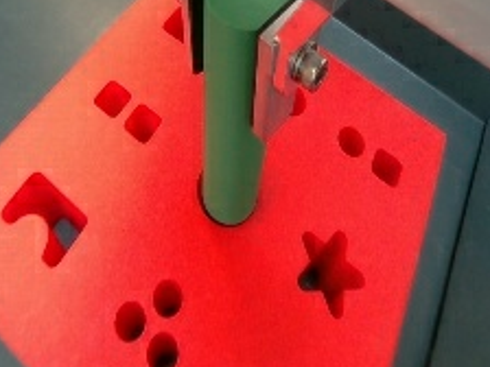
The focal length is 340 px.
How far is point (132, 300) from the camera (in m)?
0.172
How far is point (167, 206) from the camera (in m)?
0.194
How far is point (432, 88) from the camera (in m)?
0.320
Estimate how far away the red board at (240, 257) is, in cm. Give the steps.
Real size: about 23.5 cm
Edge pixels: (7, 142), (399, 335)
Size in the image = sqrt((399 - 7)^2 + (335 - 142)^2) = 437 px
Depth = focal length * real size / size in the image = 340 * 23.5 / 437 = 18.3 cm
